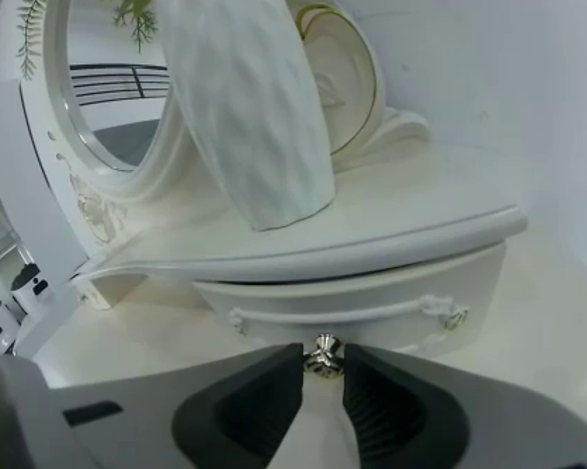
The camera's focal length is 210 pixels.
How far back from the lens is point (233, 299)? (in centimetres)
11.7 cm
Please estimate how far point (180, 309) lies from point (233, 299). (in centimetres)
19.4 cm
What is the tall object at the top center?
A textured white vase
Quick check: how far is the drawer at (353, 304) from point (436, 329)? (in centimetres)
5.6 cm
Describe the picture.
A gripper's dark fingertips are near the metallic knob of a small drawer on a white vanity, with a textured white vase and an oval mirror above it.
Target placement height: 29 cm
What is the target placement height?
The target placement height is 29 cm.
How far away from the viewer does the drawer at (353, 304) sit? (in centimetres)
9.5 cm
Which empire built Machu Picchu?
Machu Picchu was built by the Inca Empire.
